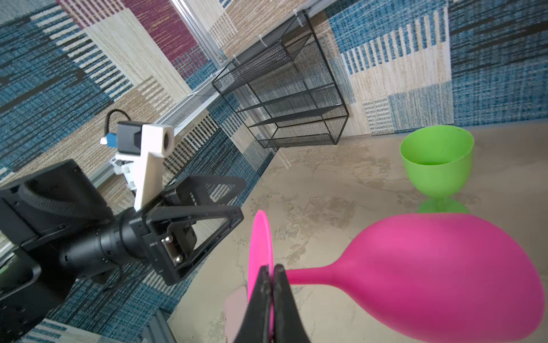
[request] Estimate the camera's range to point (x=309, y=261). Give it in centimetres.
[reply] approximately 45.2 centimetres
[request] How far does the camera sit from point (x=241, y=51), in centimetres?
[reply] approximately 62.7 centimetres
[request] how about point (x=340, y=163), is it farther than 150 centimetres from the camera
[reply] no
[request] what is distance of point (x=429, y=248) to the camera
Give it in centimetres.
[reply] approximately 11.7 centimetres
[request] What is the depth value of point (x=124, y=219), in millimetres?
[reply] approximately 218 millimetres
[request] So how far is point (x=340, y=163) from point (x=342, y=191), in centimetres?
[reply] approximately 10.8 centimetres
